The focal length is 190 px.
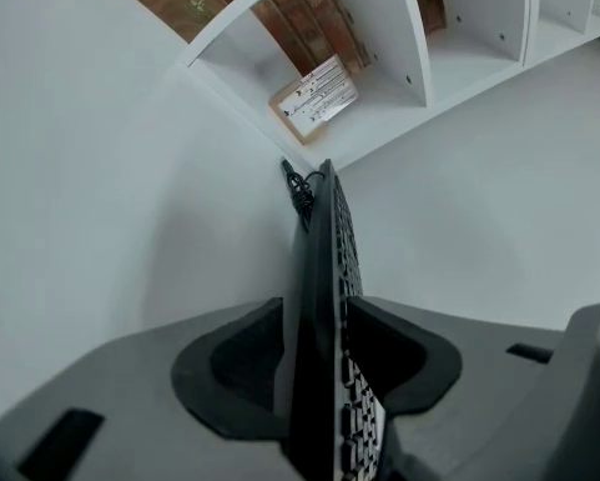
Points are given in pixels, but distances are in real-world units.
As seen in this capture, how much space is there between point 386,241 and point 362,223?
0.342 ft

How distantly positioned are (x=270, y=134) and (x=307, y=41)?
0.335 m

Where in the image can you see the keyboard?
(327, 250)

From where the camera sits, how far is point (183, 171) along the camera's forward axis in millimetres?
116

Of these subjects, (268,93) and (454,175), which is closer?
(268,93)

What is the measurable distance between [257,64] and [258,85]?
0.107 meters

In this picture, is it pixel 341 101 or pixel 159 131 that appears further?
pixel 341 101

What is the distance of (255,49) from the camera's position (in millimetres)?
258

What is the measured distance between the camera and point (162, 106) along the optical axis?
107 mm

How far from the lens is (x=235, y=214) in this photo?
0.483 feet

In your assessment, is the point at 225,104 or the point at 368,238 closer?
the point at 225,104

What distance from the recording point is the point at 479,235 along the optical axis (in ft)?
1.327

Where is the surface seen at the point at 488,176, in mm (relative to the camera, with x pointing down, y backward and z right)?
(-169, -395, 573)

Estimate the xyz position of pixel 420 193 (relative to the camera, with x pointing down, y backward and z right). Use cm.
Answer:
(-14.1, -51.7, 38.5)

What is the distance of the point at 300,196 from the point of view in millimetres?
218

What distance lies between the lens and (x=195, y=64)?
13.3 cm

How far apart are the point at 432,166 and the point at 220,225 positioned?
655 millimetres

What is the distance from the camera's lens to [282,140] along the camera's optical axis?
0.260 m
